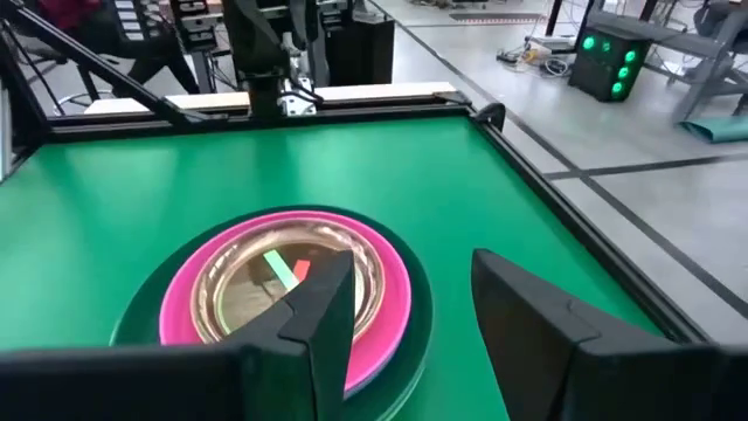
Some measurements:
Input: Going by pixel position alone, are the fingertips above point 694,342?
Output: yes
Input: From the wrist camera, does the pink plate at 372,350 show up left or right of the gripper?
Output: left
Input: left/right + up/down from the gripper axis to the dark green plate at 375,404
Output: left 1.0 centimetres; down 14.1 centimetres
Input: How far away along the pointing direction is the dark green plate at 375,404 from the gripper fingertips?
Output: 8.5 centimetres
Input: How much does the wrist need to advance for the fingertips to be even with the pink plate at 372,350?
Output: 11.5 centimetres
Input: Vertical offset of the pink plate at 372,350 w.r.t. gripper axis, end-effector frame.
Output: down 12.5 centimetres
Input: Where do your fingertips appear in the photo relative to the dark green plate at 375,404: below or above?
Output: above
